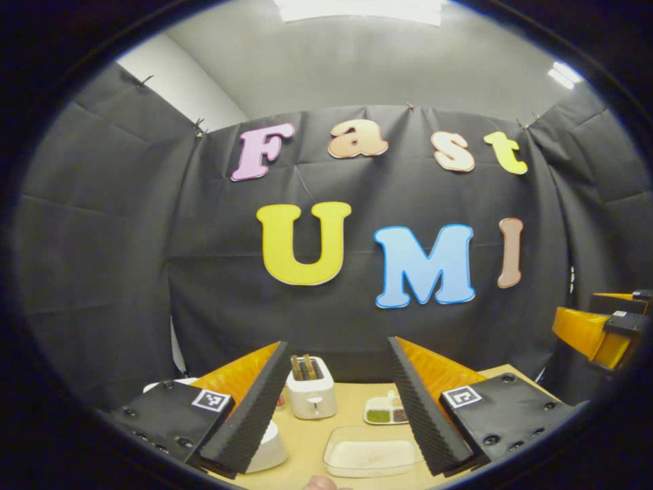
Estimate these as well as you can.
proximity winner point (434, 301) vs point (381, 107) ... point (434, 301)
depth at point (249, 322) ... 639 mm
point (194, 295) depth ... 675 mm
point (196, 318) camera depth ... 665 mm
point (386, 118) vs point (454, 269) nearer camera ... point (454, 269)
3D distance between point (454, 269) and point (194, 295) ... 892 mm
